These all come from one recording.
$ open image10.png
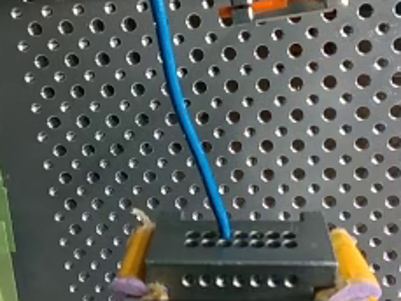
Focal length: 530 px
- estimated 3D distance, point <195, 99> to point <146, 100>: 3cm
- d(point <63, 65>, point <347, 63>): 18cm
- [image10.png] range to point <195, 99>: 34cm
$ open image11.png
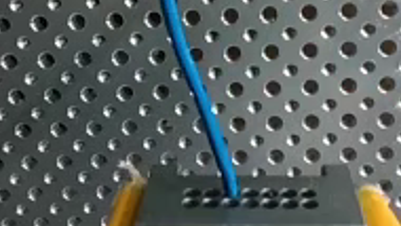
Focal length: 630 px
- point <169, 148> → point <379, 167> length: 12cm
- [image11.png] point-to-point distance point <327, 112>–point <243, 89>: 5cm
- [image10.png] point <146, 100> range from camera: 34cm
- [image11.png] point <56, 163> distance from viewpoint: 37cm
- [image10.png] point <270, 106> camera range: 33cm
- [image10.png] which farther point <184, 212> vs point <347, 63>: point <184, 212>
